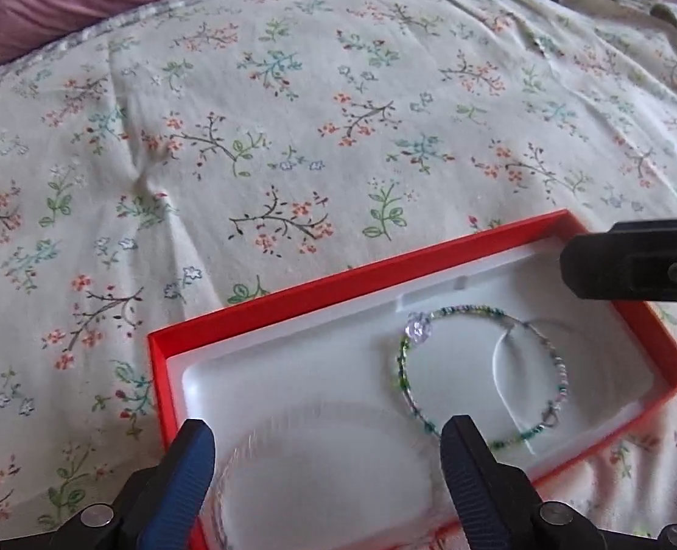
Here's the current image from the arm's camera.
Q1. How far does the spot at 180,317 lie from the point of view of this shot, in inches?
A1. It's roughly 8.0 in from the lens.

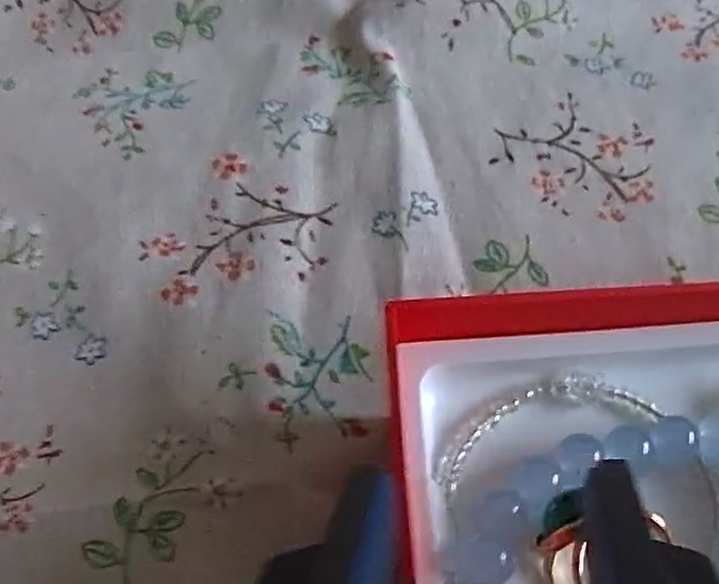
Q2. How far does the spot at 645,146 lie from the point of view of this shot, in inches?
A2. It's roughly 9.9 in from the lens.

